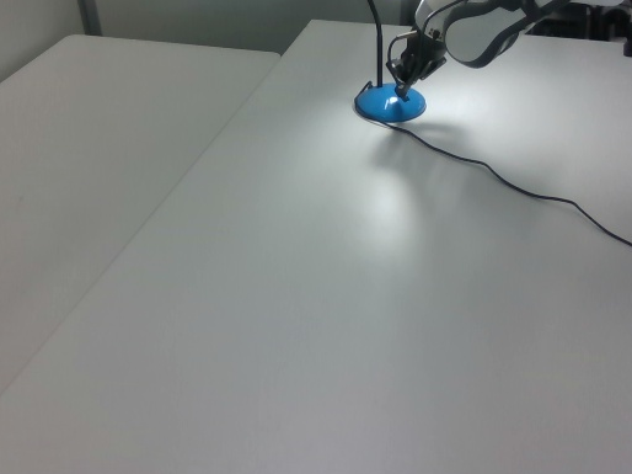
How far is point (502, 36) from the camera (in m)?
1.106
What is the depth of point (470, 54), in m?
1.144
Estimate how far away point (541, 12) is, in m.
1.055
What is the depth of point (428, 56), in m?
1.328
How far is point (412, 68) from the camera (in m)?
1.379
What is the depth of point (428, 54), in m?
1.325
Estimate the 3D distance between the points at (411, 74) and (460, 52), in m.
0.241
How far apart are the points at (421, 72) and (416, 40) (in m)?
0.092
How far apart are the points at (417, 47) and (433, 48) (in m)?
0.029
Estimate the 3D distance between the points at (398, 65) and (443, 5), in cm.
15.9
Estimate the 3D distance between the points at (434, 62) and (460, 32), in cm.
28.0
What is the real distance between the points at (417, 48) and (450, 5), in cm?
11.4
